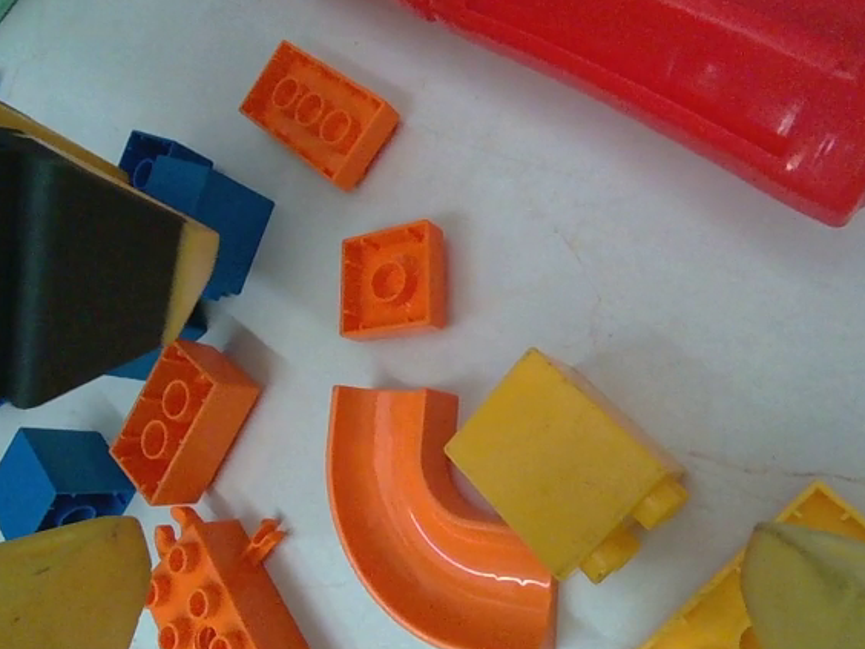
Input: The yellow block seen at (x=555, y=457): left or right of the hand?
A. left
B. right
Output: B
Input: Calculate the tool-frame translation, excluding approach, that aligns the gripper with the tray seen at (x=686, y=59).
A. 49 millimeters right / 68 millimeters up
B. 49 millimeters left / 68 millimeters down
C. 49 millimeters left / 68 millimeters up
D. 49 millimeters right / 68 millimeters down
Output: A
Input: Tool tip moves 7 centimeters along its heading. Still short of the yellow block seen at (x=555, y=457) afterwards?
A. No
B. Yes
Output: A
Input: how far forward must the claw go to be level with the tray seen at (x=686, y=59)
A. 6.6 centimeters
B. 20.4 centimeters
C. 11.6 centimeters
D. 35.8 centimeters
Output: A
